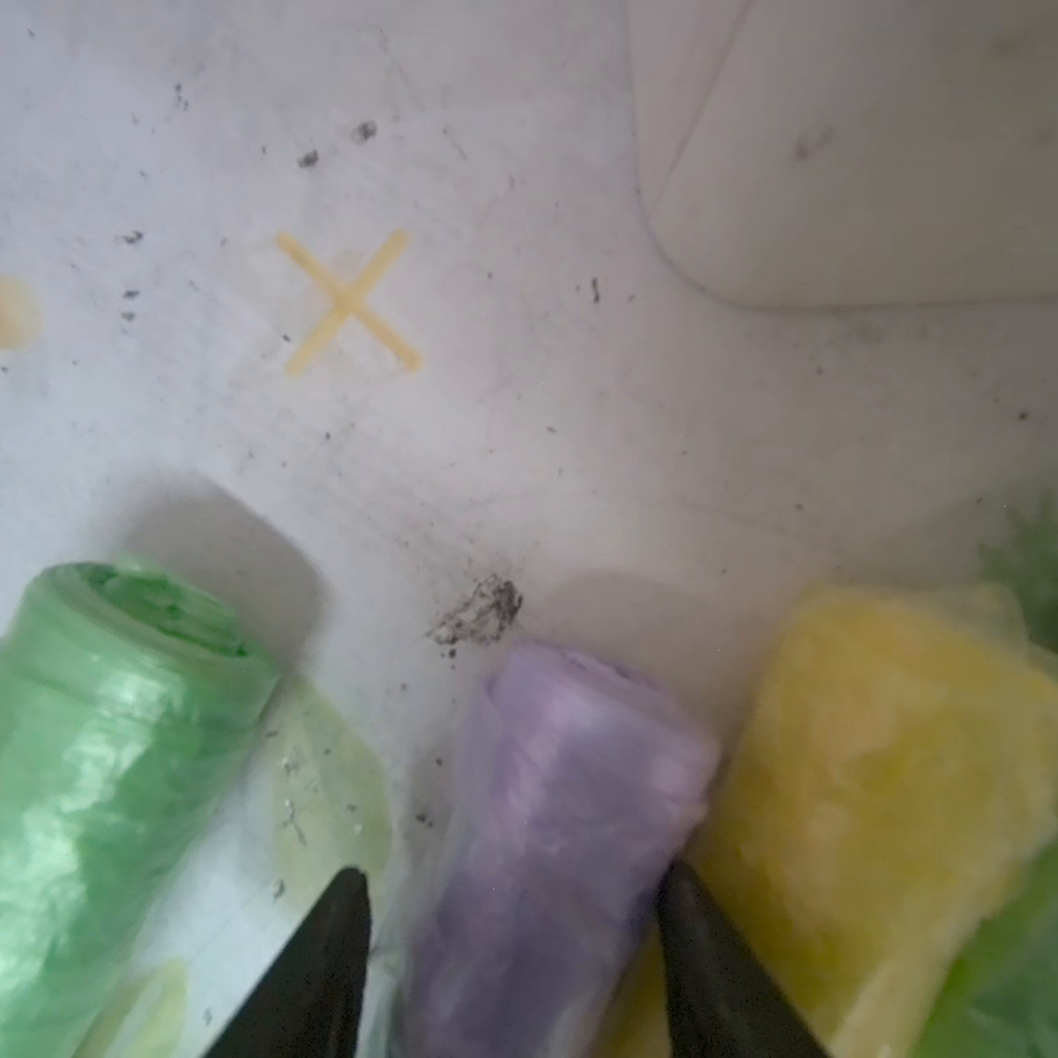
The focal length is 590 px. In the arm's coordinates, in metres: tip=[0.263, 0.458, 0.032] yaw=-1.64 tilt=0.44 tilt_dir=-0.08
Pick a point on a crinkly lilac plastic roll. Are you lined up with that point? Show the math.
Crinkly lilac plastic roll: pixel (558, 804)
Going straight down, the gripper lands at: (514, 891)
Offset right in the picture ~ 0.006 m
Offset up in the picture ~ 0.019 m
Picture right, in the arm's axes = (cos(yaw), sin(yaw)) = (cos(-1.64), sin(-1.64)) = (-0.069, -0.998)
Picture up, in the arm's axes = (-sin(yaw), cos(yaw)) = (0.998, -0.069)
Move = offset right * picture right + offset up * picture up = 0.006 * (-0.069, -0.998) + 0.019 * (0.998, -0.069) = (0.019, -0.007) m
New position = tip + move = (0.263, 0.458) + (0.019, -0.007) = (0.282, 0.451) m
Distance to move = sqrt(0.019**2 + (-0.007)**2) = 0.02025 m
Lined up (within 0.02 m)? 0.02025 >= 0.02, so no
